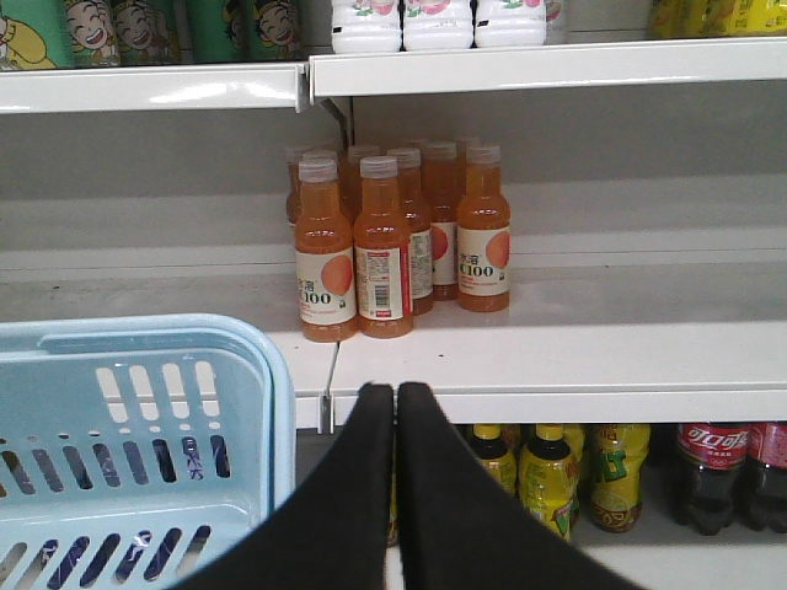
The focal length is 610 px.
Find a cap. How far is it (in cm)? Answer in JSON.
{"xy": [375, 166], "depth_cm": 63.1}
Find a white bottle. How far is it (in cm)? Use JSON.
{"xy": [367, 27], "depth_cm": 53.7}
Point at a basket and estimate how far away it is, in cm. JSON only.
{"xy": [149, 427], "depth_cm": 34.3}
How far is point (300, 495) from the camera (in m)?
0.078
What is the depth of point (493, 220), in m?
0.702
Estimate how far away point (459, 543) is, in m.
0.066
